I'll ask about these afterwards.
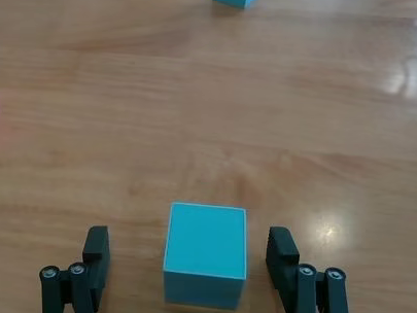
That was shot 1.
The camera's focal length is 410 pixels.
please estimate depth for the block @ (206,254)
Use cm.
15.1
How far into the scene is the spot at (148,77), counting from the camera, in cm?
26.5
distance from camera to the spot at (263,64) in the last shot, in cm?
28.1
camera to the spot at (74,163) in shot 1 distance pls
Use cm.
21.4
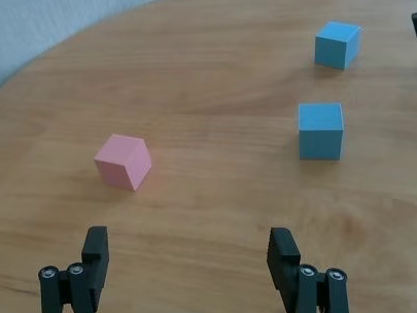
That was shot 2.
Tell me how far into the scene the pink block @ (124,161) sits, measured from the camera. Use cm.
29.9
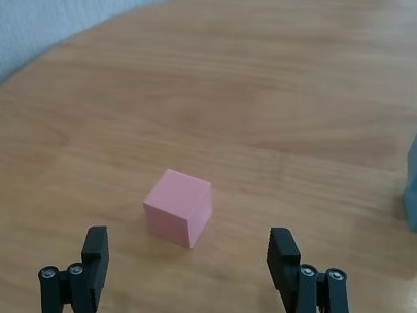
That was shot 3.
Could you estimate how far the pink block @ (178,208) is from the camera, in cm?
23.0
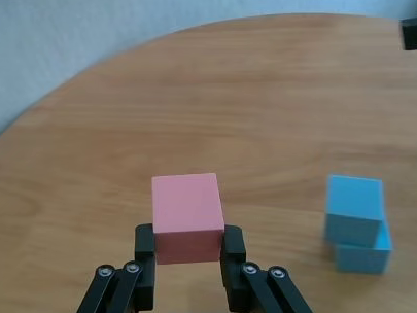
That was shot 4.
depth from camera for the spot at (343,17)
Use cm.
50.2
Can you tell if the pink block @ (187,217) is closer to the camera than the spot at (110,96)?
yes
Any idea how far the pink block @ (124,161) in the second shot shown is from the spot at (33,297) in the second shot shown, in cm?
11.1
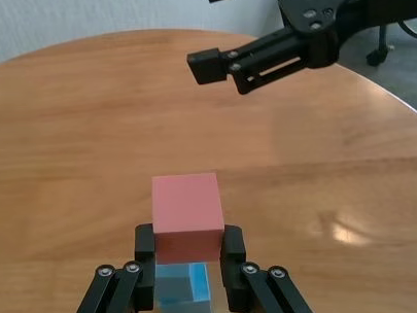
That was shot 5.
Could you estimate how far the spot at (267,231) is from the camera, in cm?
29.4
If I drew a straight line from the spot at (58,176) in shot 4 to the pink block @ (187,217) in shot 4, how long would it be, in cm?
24.8
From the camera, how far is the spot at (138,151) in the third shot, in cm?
30.8
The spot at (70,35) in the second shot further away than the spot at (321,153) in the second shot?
yes
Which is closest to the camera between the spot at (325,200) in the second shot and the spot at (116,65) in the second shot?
spot at (325,200) in the second shot
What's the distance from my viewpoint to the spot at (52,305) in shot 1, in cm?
13.0
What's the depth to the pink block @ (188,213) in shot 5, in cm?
17.8
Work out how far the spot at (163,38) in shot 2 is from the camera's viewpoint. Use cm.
49.2
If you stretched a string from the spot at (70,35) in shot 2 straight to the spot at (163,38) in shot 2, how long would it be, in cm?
14.7
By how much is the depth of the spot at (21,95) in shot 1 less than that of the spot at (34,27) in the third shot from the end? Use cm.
15.9
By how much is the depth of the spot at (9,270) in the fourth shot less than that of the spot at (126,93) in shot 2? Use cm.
10.4
